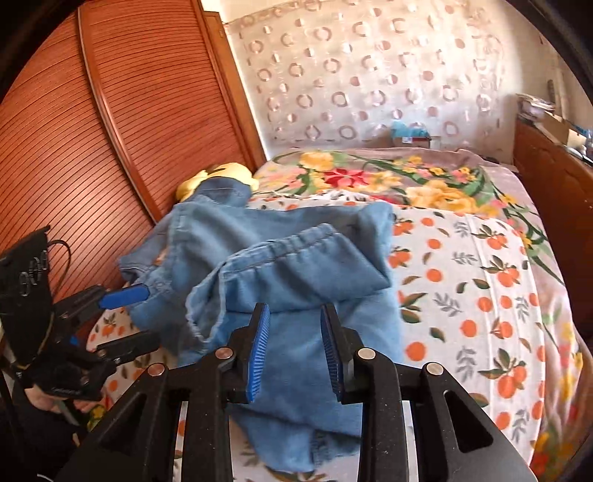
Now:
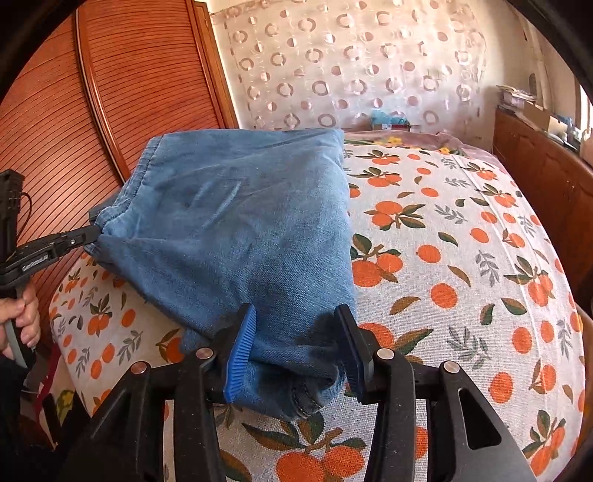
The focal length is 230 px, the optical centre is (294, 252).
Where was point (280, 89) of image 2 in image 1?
[299, 101]
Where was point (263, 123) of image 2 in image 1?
[284, 134]
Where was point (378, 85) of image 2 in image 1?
[397, 96]
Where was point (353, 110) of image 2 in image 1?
[373, 122]
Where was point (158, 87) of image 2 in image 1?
[176, 108]
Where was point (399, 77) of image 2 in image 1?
[418, 87]
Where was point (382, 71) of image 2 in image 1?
[401, 81]
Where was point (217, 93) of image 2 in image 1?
[235, 110]
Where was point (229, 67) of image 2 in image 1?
[247, 78]
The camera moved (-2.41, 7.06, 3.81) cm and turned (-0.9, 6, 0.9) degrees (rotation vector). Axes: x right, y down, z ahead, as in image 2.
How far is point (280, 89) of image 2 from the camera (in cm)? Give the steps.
Match in image 1: (299, 101)
Lens distortion: too large to triangulate
Depth by eye ~ 165.5 cm
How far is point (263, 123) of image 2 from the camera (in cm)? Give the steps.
Match in image 1: (284, 134)
Lens distortion: too large to triangulate
Depth by eye ~ 194.4 cm
